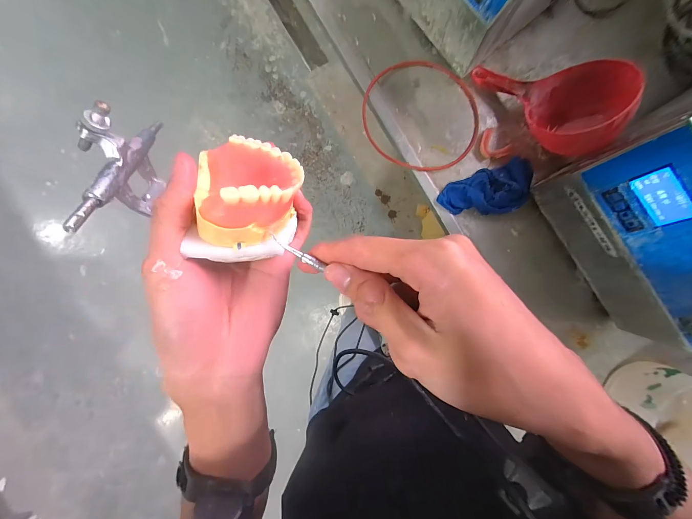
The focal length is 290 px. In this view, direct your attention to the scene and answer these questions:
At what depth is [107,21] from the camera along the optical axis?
1377 mm

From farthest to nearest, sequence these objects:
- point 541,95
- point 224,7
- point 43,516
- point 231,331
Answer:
1. point 43,516
2. point 224,7
3. point 541,95
4. point 231,331

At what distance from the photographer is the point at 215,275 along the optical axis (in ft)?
0.591

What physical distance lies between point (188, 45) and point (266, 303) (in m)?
1.749

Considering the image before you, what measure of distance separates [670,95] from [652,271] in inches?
15.83

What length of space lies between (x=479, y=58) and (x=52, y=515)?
8.744ft

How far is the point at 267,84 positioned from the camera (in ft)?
4.486

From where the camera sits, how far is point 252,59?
54.26 inches

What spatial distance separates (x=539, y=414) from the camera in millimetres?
125

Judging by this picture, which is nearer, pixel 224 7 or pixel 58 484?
pixel 224 7

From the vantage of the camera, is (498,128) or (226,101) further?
(226,101)

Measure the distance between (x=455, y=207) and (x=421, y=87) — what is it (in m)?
0.250

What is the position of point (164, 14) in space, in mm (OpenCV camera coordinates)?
(-851, -1152, 1371)

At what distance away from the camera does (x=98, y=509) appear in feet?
5.311

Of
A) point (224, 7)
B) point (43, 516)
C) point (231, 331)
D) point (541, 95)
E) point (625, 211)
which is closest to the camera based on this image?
point (231, 331)

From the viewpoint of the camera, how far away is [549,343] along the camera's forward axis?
12.8 cm

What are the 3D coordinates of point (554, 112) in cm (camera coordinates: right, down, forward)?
(39.6, -28.0, 55.7)

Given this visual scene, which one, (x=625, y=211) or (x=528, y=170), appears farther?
(x=528, y=170)

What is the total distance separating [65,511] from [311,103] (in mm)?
2470

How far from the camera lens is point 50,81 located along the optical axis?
1453 mm

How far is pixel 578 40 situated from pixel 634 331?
564 millimetres

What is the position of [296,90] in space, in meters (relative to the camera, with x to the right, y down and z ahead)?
(-0.231, -0.781, 1.350)

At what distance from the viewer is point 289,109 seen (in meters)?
1.356
